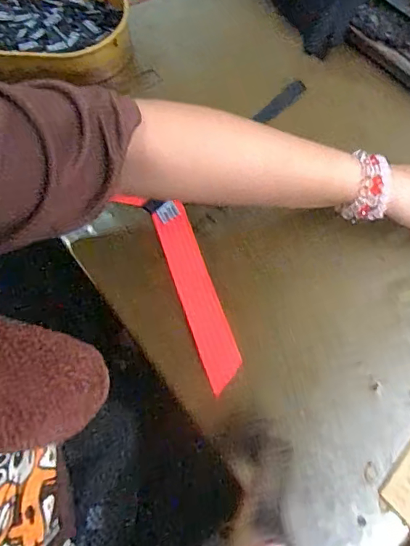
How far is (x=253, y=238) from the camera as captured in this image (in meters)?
0.463

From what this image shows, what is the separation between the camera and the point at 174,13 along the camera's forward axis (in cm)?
56.6

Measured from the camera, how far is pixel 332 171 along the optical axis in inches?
13.78

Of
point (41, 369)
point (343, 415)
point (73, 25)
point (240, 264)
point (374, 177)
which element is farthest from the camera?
point (73, 25)

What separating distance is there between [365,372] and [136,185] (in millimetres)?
257

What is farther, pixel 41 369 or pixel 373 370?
pixel 373 370

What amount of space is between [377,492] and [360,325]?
0.427ft

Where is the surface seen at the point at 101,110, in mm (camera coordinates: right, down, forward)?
(-69, -112, 313)

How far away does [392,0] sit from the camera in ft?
1.552

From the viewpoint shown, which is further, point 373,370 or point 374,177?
point 373,370

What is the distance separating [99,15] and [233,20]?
6.44 inches

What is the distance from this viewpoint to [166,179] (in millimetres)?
351

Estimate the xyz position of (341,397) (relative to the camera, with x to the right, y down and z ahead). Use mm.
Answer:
(122, 104, 423)

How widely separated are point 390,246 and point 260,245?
0.130 metres

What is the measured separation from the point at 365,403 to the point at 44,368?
27.1cm

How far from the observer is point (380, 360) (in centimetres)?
42.6

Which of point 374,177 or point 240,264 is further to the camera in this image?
point 240,264

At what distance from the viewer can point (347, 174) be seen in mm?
352

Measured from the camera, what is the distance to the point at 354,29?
50.0cm

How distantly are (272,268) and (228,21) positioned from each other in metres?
0.333

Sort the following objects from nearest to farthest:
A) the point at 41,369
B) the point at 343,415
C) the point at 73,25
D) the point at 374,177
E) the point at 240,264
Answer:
the point at 41,369 < the point at 374,177 < the point at 343,415 < the point at 240,264 < the point at 73,25

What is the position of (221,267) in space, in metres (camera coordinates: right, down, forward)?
(0.019, -0.010, 0.464)

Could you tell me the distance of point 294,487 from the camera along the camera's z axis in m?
0.408
